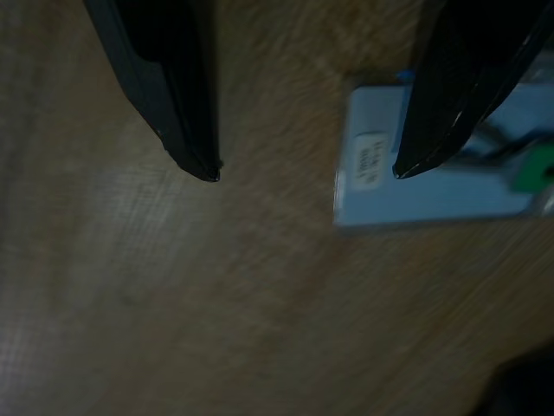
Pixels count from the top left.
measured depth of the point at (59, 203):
4.8 inches
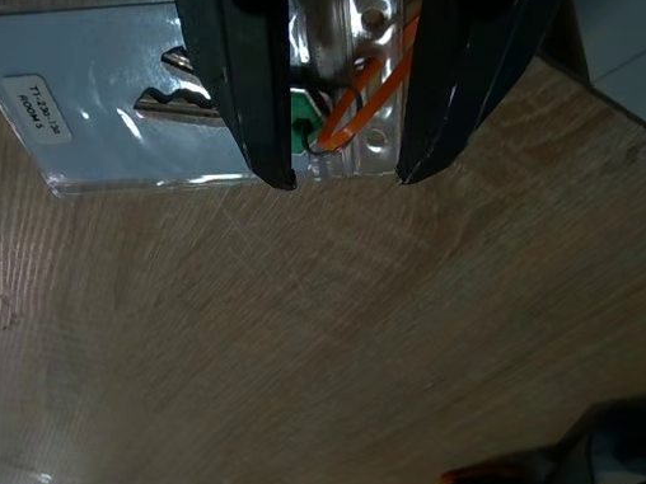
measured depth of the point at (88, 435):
13.4 inches
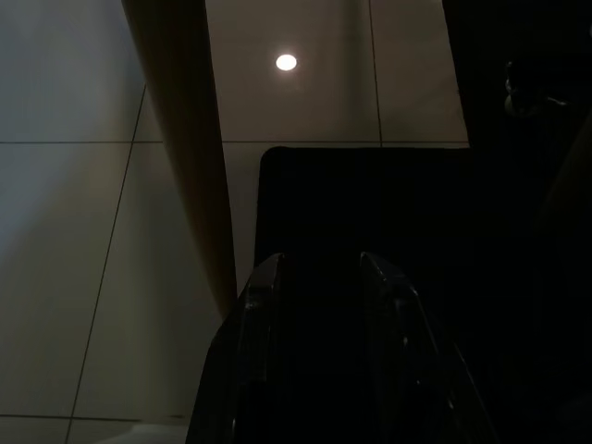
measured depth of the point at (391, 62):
37.5 inches
